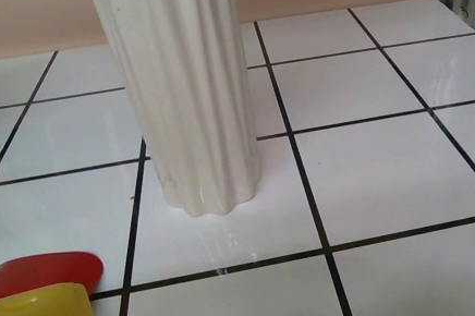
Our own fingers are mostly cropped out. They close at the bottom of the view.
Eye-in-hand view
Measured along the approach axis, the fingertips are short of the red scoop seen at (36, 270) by 90 millimeters.
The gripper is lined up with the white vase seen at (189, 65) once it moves 46 millimeters to the left and 22 millimeters up.
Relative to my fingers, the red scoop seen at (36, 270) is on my left.
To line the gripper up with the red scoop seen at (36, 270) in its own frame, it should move 126 millimeters to the left and 74 millimeters down.
